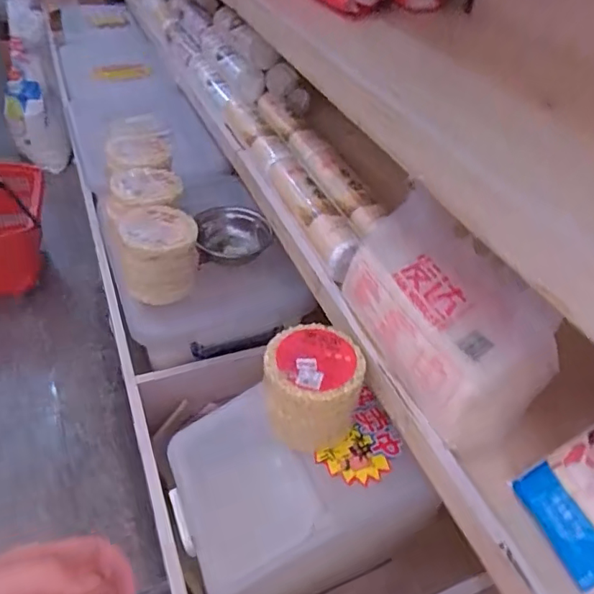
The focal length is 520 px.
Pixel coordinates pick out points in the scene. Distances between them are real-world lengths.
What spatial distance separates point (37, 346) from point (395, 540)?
1.58 m

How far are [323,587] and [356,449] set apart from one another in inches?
10.06

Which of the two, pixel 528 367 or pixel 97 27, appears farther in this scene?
pixel 97 27

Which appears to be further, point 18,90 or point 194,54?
point 18,90

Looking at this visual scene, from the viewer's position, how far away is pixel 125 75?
1461 mm

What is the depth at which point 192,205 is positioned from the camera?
112.0cm

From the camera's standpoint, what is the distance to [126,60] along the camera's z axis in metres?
1.96

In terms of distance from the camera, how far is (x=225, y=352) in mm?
883

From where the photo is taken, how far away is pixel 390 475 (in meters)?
0.61

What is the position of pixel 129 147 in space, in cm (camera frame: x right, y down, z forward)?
(-31.5, -28.1, 98.4)

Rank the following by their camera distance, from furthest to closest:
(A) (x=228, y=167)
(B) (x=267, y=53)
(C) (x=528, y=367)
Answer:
(A) (x=228, y=167) → (B) (x=267, y=53) → (C) (x=528, y=367)

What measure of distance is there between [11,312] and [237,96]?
4.240ft

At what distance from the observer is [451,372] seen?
0.52 metres

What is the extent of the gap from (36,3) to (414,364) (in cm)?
233.2

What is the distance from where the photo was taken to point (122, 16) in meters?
1.82

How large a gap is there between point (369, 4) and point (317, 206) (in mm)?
299

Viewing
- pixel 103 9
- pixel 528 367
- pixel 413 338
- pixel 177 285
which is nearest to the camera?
pixel 528 367

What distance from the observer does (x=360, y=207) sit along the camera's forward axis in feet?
2.52

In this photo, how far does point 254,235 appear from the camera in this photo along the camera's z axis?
3.107ft

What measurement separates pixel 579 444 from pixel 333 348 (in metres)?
0.27

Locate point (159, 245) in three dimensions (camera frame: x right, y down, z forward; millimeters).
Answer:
(-199, -74, 759)

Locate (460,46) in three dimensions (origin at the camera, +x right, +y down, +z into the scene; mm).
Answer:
(264, -405, 847)

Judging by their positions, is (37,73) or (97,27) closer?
(97,27)
